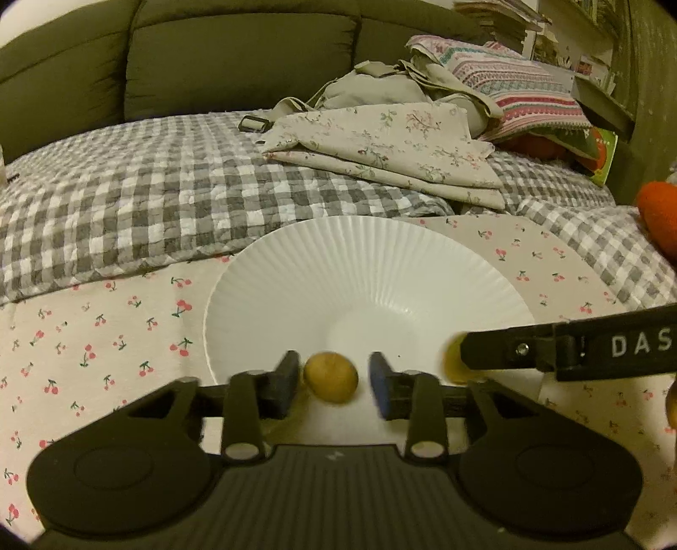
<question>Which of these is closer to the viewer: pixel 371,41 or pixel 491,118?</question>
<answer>pixel 491,118</answer>
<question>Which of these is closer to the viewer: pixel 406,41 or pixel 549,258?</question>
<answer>pixel 549,258</answer>
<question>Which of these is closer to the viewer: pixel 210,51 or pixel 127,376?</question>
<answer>pixel 127,376</answer>
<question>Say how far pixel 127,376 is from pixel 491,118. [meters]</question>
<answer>roughly 0.609 metres</answer>
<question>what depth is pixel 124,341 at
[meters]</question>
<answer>roughly 0.192 metres</answer>
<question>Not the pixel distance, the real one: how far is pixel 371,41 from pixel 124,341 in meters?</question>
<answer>roughly 0.859 metres</answer>
